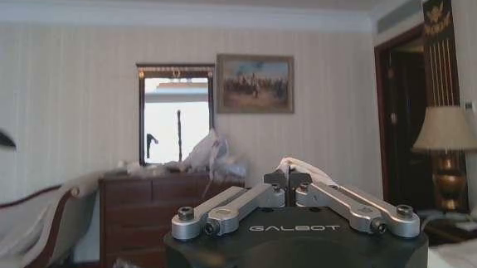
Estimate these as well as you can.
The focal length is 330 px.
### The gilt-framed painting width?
The gilt-framed painting is approximately 81 cm in width.

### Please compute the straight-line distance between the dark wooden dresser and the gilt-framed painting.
The dark wooden dresser and the gilt-framed painting sit about 150 cm from each other.

